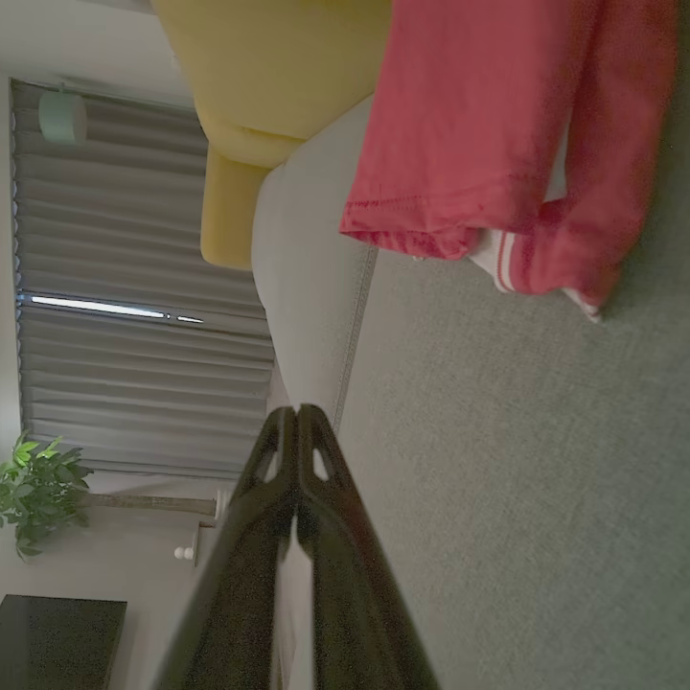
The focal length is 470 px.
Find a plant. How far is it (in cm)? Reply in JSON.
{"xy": [36, 485], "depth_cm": 312.1}
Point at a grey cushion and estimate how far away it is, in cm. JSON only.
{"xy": [313, 264], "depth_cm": 69.6}
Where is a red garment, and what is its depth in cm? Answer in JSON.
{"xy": [501, 65], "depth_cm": 15.1}
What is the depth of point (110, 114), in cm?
315.9
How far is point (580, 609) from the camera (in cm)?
14.4
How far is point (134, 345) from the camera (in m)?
3.756
